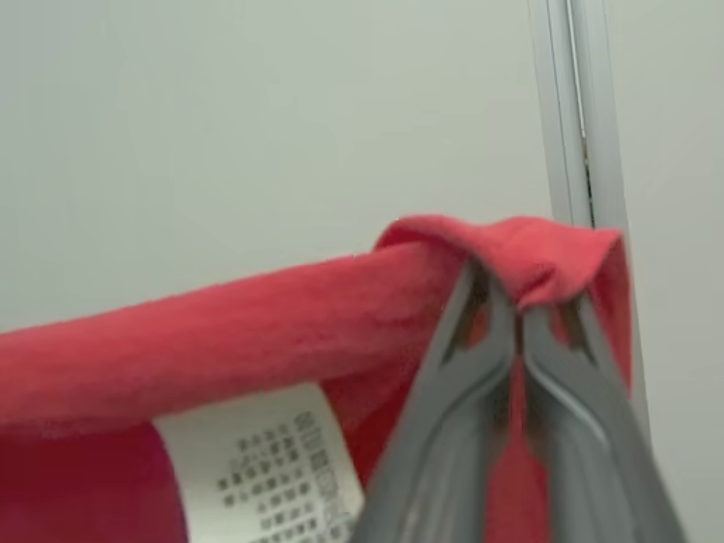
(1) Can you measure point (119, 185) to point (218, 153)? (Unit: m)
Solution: 0.147 m
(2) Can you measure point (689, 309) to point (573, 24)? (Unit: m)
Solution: 0.312 m
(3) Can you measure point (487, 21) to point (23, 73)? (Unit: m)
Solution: 0.645 m
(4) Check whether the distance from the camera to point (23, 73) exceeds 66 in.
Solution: nope
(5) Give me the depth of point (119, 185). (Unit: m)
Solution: 0.933 m
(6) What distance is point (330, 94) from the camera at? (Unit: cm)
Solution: 79.2 cm
